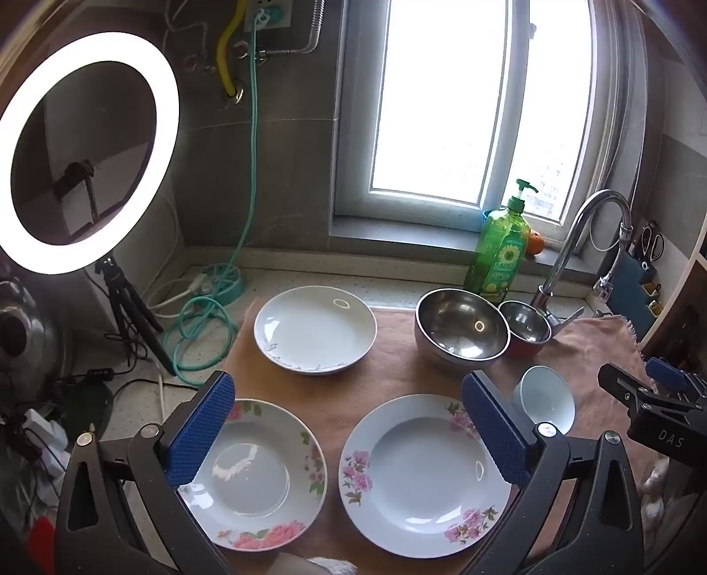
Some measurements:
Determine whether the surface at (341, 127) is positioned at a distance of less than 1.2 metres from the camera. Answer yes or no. Yes.
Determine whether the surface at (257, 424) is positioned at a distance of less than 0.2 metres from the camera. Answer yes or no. No.
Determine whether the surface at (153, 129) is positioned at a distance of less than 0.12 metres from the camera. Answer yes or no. No.
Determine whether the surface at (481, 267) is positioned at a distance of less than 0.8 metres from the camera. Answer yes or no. Yes.
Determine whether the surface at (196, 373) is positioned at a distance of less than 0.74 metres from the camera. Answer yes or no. Yes.
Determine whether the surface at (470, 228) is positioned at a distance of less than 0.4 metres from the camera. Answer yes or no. No.
